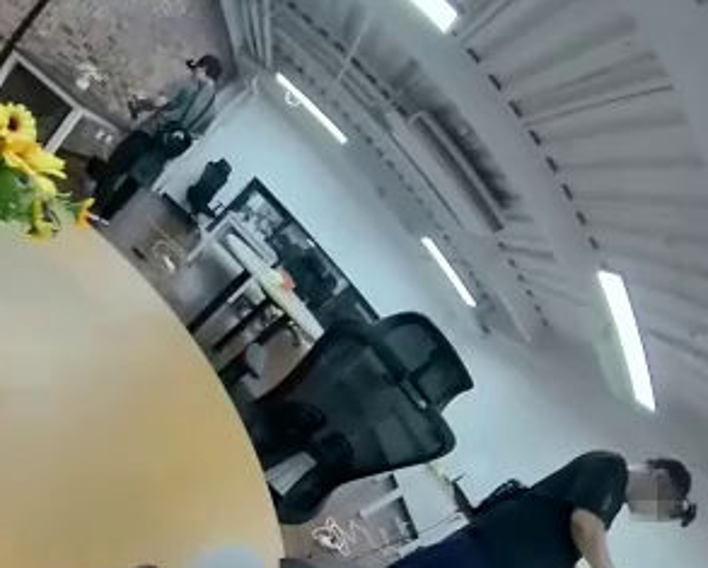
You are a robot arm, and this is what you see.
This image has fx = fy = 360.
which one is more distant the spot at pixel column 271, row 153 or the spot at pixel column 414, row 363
The spot at pixel column 271, row 153.
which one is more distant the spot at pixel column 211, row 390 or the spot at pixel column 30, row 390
The spot at pixel column 211, row 390.
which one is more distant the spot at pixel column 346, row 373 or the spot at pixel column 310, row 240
The spot at pixel column 310, row 240.
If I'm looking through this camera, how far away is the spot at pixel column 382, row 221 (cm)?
About 560.7cm.
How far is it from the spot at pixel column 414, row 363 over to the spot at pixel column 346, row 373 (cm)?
About 18.7cm.
